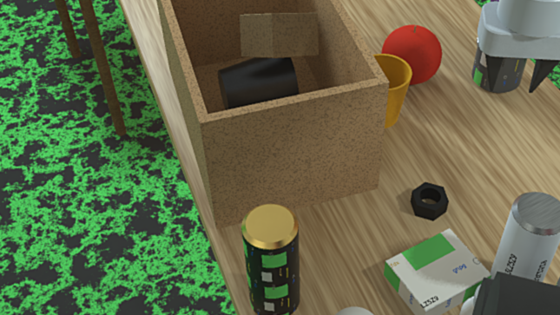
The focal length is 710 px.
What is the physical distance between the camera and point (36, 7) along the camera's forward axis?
7.735 ft

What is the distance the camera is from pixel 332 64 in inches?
35.10

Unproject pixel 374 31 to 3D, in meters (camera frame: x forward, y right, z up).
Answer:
(1.073, 0.143, 0.191)

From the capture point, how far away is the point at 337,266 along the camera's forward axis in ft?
2.57

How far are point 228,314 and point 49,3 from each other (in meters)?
1.33

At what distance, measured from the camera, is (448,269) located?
2.438 feet

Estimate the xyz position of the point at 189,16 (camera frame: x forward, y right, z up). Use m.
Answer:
(0.960, -0.120, 0.187)

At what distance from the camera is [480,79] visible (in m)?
0.96

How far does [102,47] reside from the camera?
5.696 feet

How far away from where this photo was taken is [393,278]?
0.75 m

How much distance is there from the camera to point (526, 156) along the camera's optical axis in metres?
0.89

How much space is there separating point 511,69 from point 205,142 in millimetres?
449

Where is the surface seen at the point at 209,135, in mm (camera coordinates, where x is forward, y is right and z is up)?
(718, -70, 22)

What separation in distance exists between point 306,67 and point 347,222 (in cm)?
28.2

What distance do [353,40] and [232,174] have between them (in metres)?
0.20

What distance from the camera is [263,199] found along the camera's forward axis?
0.81 m
